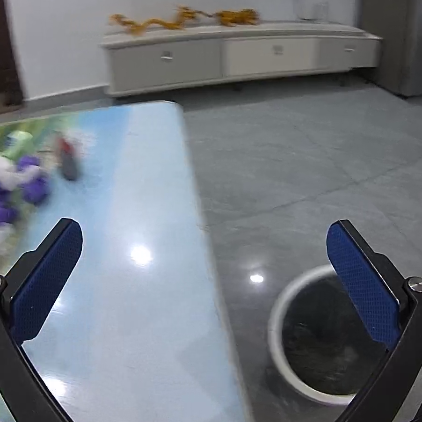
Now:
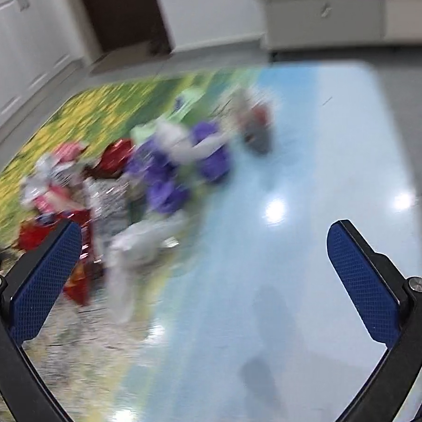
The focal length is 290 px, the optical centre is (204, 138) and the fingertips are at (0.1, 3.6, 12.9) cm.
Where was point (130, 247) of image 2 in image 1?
out of view
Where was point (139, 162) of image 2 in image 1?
out of view
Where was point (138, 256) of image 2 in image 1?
out of view
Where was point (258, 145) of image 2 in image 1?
[67, 172]
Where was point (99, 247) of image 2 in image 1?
out of view
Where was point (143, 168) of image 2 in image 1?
out of view
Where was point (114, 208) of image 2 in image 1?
out of view
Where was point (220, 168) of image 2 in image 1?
[37, 192]
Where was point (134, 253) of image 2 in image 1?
out of view
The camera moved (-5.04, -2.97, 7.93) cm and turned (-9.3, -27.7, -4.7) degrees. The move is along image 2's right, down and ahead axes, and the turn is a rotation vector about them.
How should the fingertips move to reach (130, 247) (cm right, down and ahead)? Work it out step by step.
Match in image 1: out of view, so can't triangulate
Depth ≈ 20.7 cm
Right of the camera ≈ -5.7 cm
Down from the camera ≈ 8.4 cm
From the fingertips = (right, down, depth) − fingertips = (-5.7, 8.4, 20.7) − (0.1, 3.6, 12.9) = (-5.8, 4.8, 7.8) cm
Between the fingers? no
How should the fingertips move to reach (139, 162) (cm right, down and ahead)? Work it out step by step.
Match in image 1: out of view, so can't triangulate
Depth ≈ 27.8 cm
Right of the camera ≈ -6.4 cm
Down from the camera ≈ 2.4 cm
From the fingertips = (right, down, depth) − fingertips = (-6.4, 2.4, 27.8) − (0.1, 3.6, 12.9) = (-6.5, -1.2, 14.9) cm
Between the fingers? no
